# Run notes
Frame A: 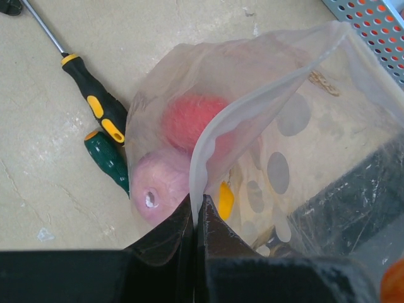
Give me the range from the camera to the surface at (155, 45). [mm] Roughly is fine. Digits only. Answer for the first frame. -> 294
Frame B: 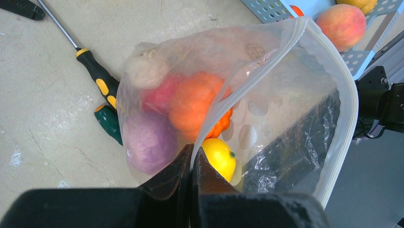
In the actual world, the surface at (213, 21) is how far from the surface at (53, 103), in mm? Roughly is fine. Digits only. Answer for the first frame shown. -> 191
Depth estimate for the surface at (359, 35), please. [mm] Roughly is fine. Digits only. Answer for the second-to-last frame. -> 315
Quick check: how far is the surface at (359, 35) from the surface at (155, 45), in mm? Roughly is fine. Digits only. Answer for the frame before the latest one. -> 239
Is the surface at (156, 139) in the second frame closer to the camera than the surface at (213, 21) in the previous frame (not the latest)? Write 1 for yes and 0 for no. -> 1
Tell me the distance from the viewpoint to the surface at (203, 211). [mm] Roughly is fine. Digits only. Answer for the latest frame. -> 32
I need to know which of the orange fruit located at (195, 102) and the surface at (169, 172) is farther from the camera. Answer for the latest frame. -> orange fruit located at (195, 102)
